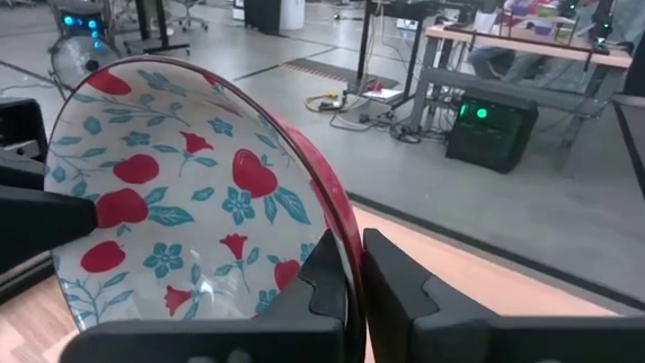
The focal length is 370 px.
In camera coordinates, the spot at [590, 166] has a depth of 271 centimetres.
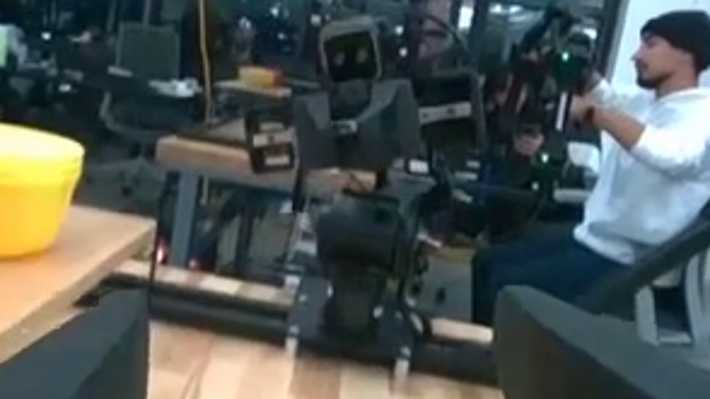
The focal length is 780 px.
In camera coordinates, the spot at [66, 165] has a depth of 42 centimetres.
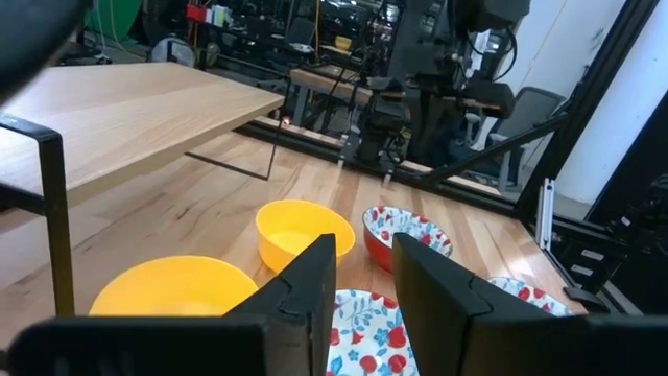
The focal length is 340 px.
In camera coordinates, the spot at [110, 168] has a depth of 21 centimetres.
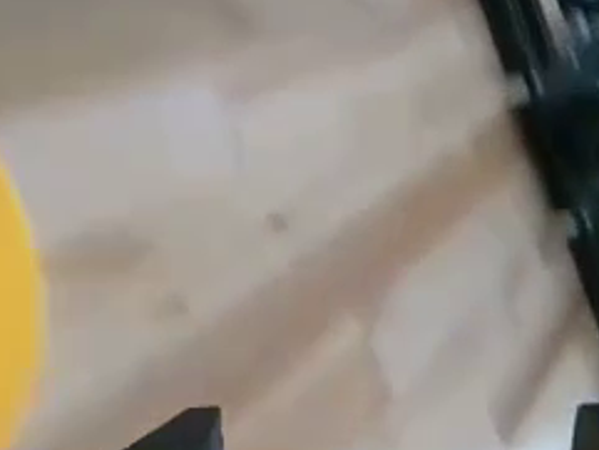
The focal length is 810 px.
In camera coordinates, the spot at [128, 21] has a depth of 31 centimetres.
